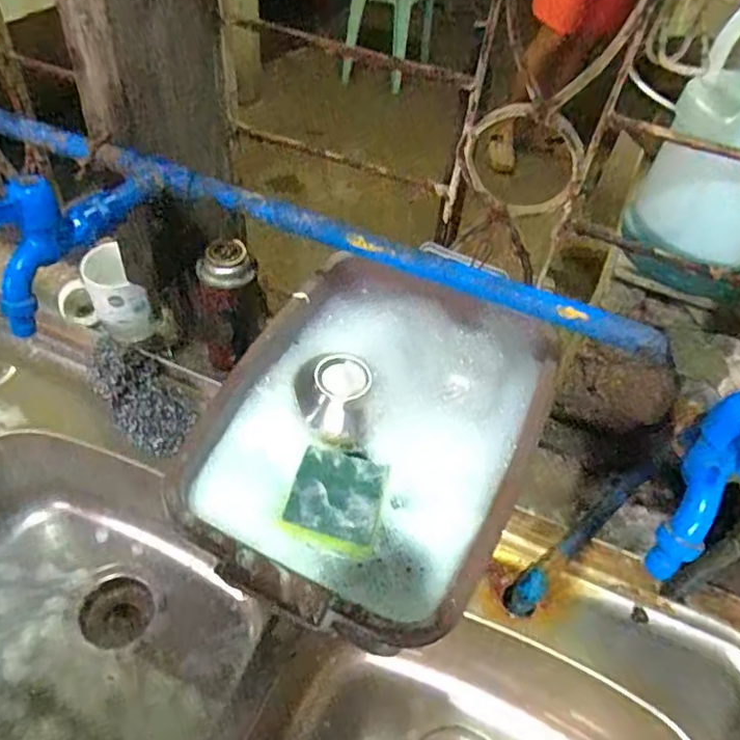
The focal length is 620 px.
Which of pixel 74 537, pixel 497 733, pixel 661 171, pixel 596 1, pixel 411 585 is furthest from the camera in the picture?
pixel 74 537

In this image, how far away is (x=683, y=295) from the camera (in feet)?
2.126

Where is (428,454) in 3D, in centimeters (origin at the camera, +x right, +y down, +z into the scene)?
(4.9, 7.1, 52.7)

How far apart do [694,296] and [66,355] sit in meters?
0.698

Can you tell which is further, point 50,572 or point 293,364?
point 50,572

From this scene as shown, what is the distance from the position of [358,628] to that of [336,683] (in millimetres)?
296

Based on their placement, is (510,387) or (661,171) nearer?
(510,387)

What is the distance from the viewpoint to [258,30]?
599 mm

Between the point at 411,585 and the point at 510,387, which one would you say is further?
the point at 510,387

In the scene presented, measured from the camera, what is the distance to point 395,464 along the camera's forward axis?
529 mm

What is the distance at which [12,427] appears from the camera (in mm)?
679

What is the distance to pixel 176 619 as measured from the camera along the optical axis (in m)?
0.715

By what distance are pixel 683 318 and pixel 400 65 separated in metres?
0.387

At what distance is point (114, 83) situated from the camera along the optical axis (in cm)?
56.2

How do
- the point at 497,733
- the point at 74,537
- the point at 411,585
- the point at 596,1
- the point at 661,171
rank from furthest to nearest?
the point at 74,537, the point at 497,733, the point at 661,171, the point at 596,1, the point at 411,585

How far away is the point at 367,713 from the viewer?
66.0 centimetres

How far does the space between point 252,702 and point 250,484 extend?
0.195m

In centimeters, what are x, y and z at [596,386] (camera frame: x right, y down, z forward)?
(26.9, 2.0, 74.3)

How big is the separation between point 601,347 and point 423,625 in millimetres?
430

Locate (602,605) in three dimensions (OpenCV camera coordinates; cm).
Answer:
(23.4, 23.7, 62.7)

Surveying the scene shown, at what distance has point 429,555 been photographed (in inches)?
18.93

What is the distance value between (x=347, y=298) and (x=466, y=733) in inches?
19.09

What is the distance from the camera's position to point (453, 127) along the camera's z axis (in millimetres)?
589
